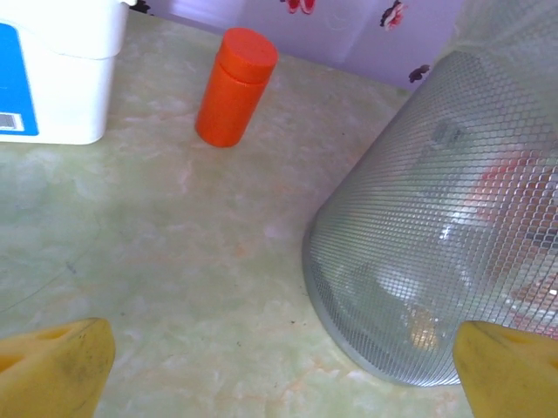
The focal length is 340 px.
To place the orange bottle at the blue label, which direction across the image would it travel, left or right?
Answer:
left
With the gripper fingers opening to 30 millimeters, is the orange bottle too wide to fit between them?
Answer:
yes
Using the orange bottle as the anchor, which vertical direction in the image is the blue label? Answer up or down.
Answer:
down
